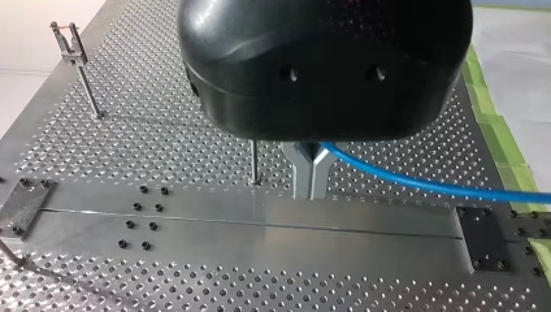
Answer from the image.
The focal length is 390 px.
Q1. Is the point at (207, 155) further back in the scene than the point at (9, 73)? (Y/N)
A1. N.

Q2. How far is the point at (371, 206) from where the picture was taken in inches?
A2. Around 22.4 inches.

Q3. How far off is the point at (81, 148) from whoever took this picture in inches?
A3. Estimated at 24.7 inches.

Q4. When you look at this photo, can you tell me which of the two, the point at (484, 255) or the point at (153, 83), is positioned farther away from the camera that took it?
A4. The farther one is the point at (153, 83).

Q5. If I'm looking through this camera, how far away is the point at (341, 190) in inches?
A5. It's about 23.1 inches away.

